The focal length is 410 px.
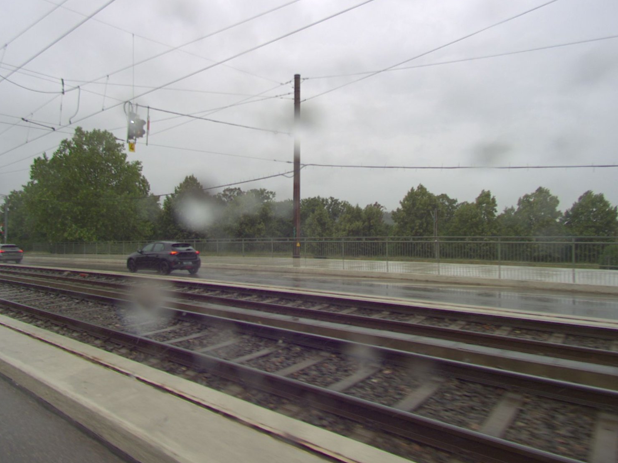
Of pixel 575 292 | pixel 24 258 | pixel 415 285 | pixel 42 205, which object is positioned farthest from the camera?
pixel 42 205

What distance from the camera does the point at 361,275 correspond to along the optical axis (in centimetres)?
1736

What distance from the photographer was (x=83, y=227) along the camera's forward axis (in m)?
44.0

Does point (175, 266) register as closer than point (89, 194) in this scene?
Yes

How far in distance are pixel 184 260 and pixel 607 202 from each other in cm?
7340

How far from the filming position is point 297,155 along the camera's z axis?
25.8 metres

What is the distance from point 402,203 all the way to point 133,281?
2304 inches

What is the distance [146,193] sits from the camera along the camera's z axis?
64.4 metres

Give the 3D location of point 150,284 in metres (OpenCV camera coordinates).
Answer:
(-4.96, 1.61, 12.55)

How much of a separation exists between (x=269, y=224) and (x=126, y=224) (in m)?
24.0

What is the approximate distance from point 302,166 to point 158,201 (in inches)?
1773

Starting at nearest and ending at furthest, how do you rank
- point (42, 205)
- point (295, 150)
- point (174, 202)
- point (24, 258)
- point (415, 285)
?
point (415, 285), point (295, 150), point (24, 258), point (42, 205), point (174, 202)

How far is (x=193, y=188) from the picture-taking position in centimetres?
6331

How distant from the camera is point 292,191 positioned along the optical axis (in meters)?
25.7

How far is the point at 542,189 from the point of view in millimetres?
69201

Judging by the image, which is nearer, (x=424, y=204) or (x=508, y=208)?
(x=424, y=204)

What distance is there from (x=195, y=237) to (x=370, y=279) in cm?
4952

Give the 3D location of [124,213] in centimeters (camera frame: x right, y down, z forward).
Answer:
(-2135, -197, 4599)

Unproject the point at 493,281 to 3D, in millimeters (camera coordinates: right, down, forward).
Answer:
(6090, 1614, 14550)

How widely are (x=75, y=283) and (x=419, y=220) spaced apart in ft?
196

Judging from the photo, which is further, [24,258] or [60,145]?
[60,145]

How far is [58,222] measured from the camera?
142 ft

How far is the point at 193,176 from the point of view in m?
64.4
